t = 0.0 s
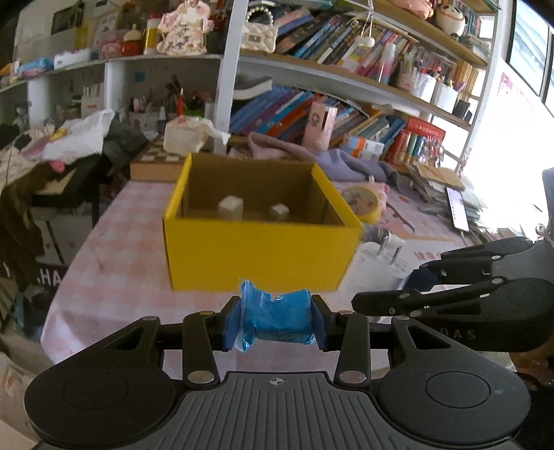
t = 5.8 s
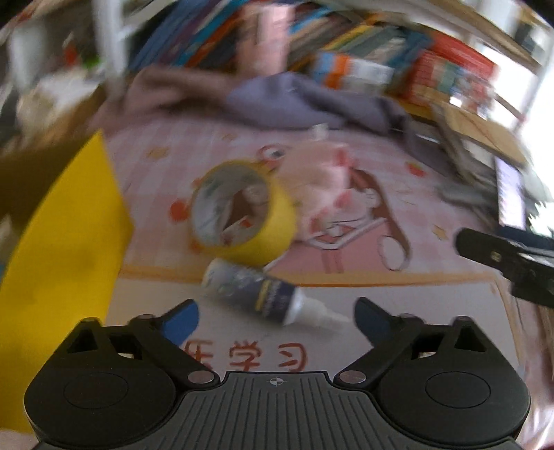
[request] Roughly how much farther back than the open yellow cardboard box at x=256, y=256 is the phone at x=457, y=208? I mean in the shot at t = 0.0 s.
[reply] 366 mm.
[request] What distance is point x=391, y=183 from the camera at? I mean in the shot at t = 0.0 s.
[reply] 843 mm.
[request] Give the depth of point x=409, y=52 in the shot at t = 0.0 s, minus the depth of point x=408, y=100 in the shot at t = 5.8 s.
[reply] 151 mm.
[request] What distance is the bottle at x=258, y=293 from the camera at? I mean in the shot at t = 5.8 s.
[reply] 186 mm.
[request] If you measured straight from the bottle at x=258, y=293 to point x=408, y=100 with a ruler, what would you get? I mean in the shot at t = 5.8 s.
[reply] 572 mm.
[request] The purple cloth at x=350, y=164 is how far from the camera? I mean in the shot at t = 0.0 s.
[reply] 754 mm.
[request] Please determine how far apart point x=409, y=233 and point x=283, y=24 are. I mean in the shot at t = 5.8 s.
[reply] 395 mm.
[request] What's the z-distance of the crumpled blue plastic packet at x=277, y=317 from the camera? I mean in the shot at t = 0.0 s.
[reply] 129 mm.
